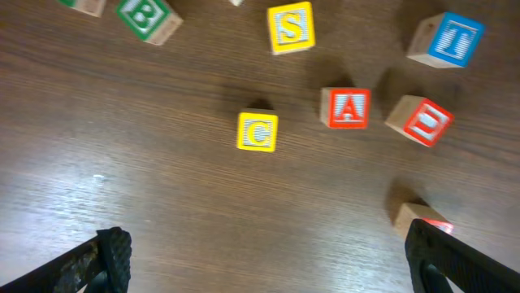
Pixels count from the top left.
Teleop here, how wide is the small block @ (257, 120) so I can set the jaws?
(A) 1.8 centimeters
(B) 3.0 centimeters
(B) 3.0 centimeters

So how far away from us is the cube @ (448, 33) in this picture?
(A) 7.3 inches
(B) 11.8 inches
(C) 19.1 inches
(A) 7.3 inches

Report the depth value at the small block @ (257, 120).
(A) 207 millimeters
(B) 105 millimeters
(A) 207 millimeters

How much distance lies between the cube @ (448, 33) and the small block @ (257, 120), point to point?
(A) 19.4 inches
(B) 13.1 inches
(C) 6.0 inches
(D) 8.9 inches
(C) 6.0 inches

